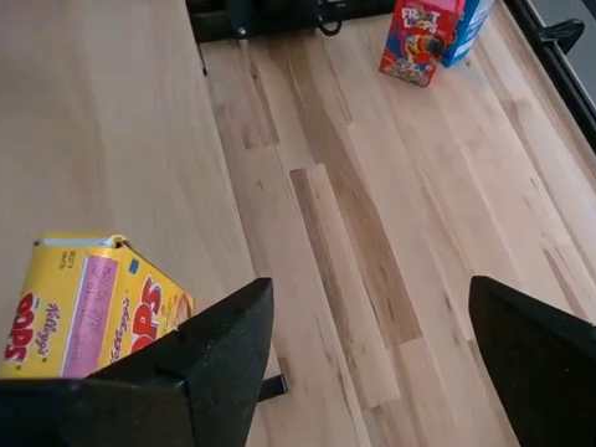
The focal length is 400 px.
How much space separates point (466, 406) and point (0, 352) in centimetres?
39.9

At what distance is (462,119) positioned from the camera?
20.84 inches

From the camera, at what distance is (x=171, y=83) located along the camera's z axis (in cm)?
36.1

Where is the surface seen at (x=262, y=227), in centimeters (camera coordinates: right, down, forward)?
(-3.9, 0.5, 47.2)

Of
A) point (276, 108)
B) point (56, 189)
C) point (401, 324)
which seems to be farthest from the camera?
point (276, 108)

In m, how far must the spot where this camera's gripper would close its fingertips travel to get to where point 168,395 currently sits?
0.065

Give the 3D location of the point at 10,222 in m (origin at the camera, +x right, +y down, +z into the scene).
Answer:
(-0.207, 0.000, 0.311)

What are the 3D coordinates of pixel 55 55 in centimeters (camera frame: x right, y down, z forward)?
(-20.9, -14.6, 36.9)

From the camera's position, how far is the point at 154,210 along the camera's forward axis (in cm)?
31.7

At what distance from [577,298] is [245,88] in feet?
1.606

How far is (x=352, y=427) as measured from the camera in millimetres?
394

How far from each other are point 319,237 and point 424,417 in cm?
22.0

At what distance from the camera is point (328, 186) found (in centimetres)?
49.1

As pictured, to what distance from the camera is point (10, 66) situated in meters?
0.363

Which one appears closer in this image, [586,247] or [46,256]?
[46,256]

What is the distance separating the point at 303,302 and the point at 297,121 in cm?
23.5

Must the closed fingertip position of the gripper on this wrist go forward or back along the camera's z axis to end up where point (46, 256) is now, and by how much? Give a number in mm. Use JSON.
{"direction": "forward", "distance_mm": 62}

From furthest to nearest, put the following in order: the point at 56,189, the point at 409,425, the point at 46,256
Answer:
the point at 409,425 → the point at 56,189 → the point at 46,256

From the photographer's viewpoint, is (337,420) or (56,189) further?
(337,420)

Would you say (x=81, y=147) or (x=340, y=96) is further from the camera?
(x=340, y=96)

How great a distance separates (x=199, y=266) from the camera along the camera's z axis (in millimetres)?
301

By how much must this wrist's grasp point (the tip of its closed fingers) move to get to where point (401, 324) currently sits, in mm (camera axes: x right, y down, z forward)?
(92, 92, 323)

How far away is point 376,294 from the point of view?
44.3 cm

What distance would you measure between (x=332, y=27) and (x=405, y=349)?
0.457 metres

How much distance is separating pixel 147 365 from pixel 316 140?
0.471 m

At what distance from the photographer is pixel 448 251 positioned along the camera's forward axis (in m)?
0.461

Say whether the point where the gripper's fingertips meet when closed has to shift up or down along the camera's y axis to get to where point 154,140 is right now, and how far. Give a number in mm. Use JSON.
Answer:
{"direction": "up", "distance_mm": 86}
